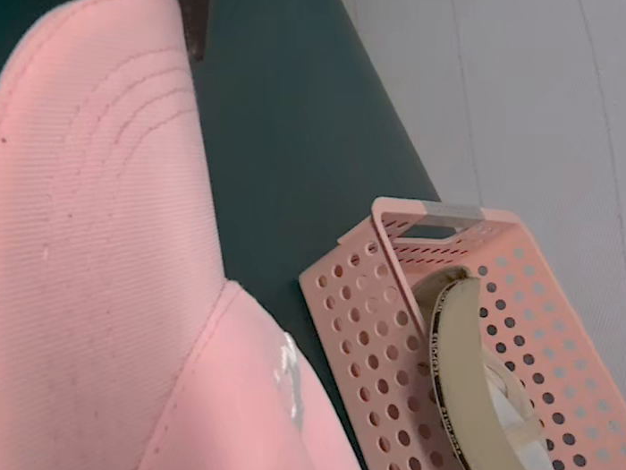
Question: Depth-wise, the surface at (x=569, y=422) or the surface at (x=606, y=295): which comes first? Tell me briefly.
Answer: The surface at (x=569, y=422), I think.

Question: Depth-wise, the surface at (x=250, y=57) or the surface at (x=354, y=343): which comes first? Tell me briefly.
Answer: The surface at (x=354, y=343), I think.

Question: Depth-wise, the surface at (x=103, y=252) or the surface at (x=366, y=351): which comes first? Tell me briefly.
Answer: The surface at (x=103, y=252), I think.

Question: How far does the surface at (x=402, y=59) lie from the point of view of this shot, in cm? Tell me briefly.
Answer: About 80.3 cm from the camera.

